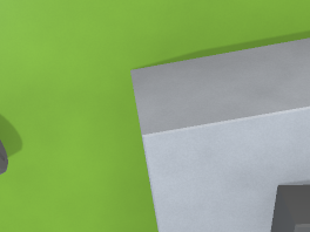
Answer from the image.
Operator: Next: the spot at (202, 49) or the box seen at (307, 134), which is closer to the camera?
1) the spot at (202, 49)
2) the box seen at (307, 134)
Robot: 2) the box seen at (307, 134)
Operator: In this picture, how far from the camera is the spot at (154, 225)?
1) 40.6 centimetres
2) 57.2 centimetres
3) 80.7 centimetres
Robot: 1) 40.6 centimetres
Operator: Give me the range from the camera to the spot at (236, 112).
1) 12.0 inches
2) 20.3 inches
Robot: 1) 12.0 inches
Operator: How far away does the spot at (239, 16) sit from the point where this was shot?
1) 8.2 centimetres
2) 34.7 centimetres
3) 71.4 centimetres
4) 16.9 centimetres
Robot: 2) 34.7 centimetres
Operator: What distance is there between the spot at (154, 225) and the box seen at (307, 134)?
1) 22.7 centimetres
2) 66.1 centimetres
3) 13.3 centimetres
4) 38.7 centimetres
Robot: 3) 13.3 centimetres
